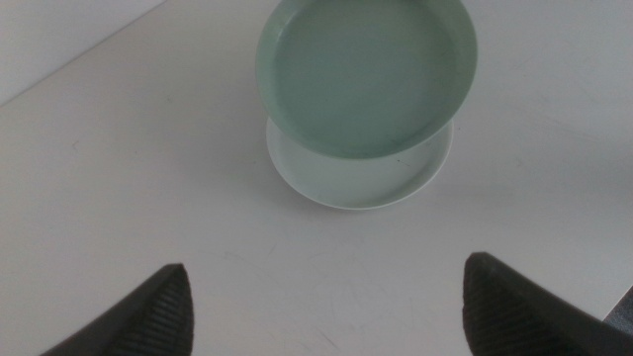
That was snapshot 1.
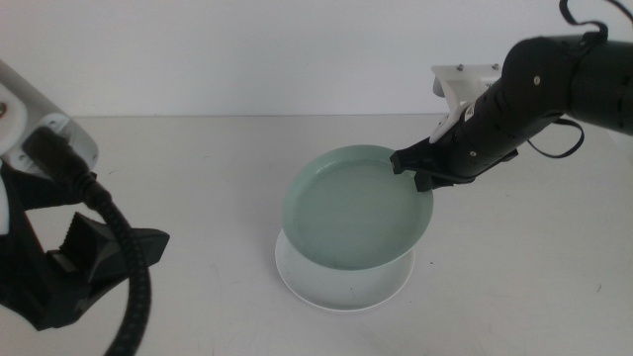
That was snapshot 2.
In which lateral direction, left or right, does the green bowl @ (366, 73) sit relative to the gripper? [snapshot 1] right
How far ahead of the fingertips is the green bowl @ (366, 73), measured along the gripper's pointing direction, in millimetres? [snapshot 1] 315
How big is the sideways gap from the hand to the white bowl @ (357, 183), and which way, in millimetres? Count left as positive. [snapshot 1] -37
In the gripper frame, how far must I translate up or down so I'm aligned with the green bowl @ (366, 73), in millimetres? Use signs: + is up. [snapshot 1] +8
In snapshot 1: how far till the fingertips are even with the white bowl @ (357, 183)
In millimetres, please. 312
